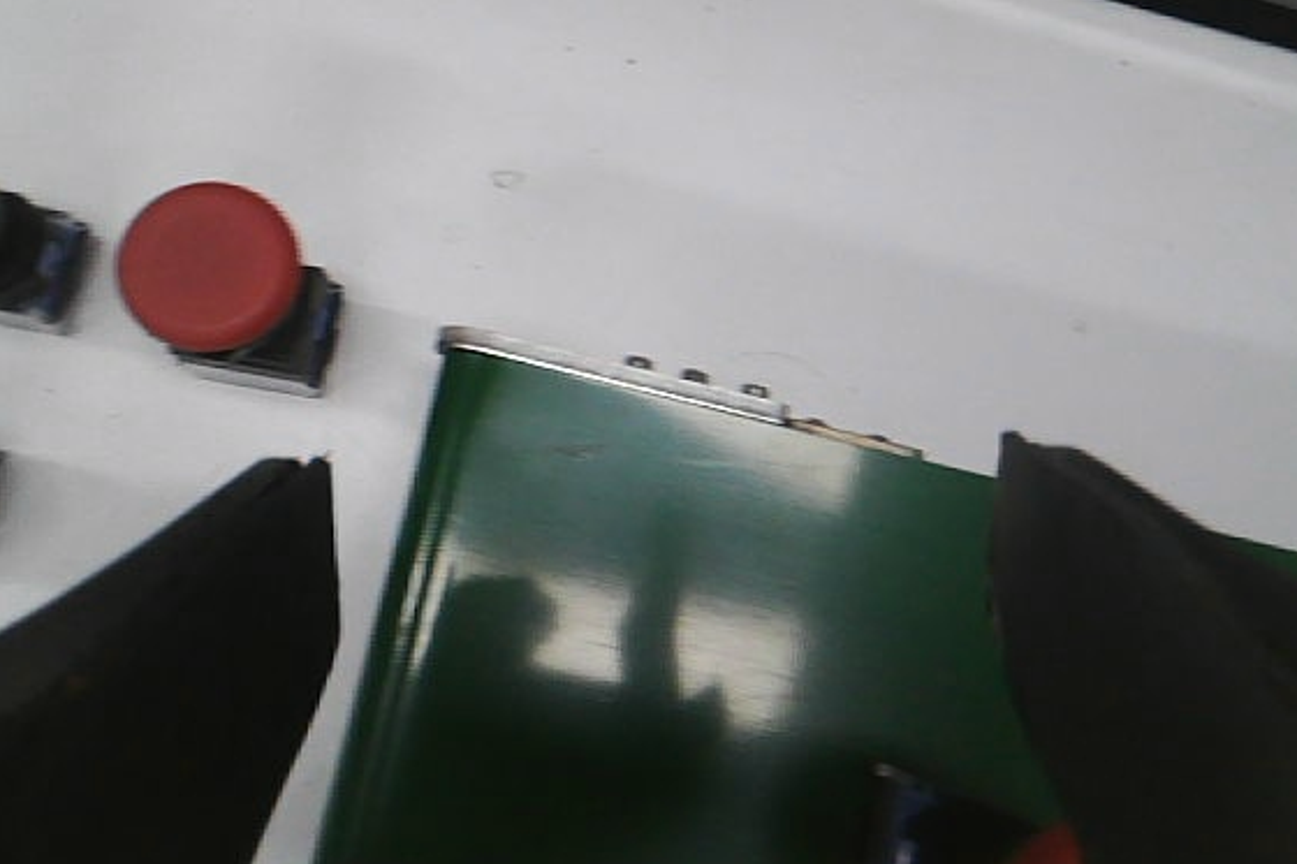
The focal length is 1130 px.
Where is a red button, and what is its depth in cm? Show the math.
Location: (209, 255)
Opposite edges: (210, 184), (210, 350)
Size in pixels = 350 - 184 = 166 px
Physical size ≈ 3.7 cm
Distance from the camera = focal length * physical size / size in pixels = 1130 * 3.7 / 166 = 25.2 cm
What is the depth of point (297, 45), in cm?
34.2
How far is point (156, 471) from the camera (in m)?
0.302
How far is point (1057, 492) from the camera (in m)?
0.106
